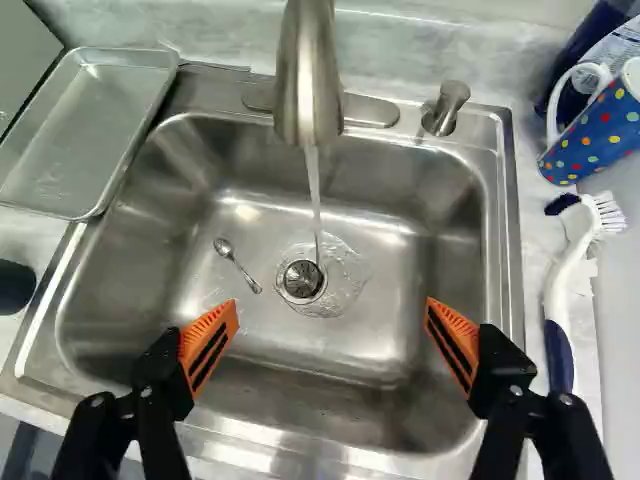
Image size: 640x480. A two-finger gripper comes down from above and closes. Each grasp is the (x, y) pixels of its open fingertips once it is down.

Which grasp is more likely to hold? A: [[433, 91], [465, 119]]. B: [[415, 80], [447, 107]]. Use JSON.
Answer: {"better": "A", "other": "finger_hits_object"}

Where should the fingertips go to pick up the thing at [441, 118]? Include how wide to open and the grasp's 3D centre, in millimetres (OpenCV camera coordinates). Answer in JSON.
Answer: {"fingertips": [[427, 99], [466, 116]], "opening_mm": 63, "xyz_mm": [176, -213, 353]}

